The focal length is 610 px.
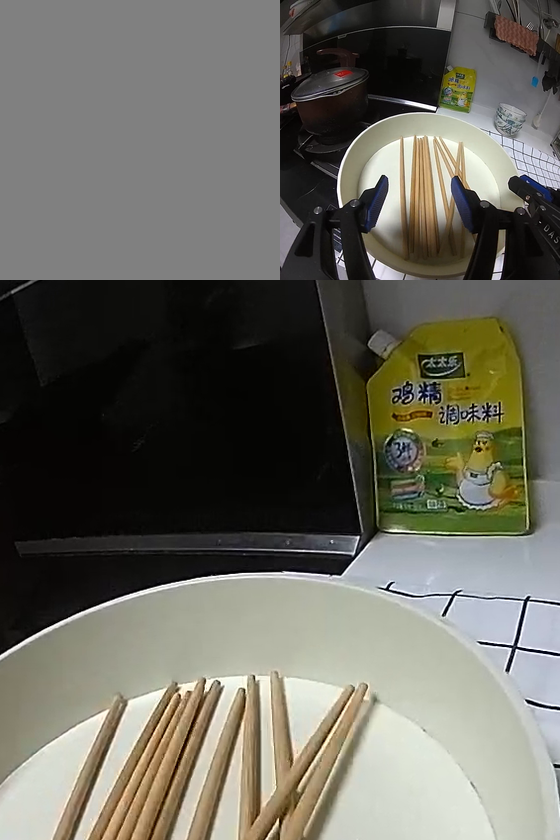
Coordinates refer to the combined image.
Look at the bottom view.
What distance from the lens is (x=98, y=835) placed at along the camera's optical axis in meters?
0.24

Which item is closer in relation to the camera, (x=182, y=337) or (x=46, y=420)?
(x=182, y=337)

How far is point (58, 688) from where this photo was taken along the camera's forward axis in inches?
12.29

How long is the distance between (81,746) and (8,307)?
468 mm

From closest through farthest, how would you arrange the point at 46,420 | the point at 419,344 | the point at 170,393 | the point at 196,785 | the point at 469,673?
the point at 469,673 < the point at 196,785 < the point at 419,344 < the point at 170,393 < the point at 46,420

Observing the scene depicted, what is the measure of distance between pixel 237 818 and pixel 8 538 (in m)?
0.26

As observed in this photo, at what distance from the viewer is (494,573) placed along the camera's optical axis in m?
0.42

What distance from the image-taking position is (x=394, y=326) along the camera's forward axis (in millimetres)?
477

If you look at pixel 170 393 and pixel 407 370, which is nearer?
pixel 407 370

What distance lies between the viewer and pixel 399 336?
47.9 centimetres

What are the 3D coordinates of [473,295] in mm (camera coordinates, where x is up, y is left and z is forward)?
(218, -142, 433)

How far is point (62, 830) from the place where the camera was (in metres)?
0.25

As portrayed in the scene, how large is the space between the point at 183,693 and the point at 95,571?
31.4 cm

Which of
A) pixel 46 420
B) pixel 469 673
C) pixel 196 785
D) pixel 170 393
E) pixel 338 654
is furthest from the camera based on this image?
pixel 46 420

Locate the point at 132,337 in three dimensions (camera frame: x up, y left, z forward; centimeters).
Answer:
(20.0, 12.7, 49.8)

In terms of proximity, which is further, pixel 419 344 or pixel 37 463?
pixel 37 463

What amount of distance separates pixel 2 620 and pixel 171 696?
0.14 metres

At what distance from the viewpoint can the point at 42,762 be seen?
298 mm

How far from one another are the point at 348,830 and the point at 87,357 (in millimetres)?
479

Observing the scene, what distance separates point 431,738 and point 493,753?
51 millimetres

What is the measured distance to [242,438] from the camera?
1.643ft

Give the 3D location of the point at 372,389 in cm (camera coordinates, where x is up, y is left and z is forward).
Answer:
(14.3, -7.2, 48.7)

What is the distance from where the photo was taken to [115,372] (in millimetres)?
525
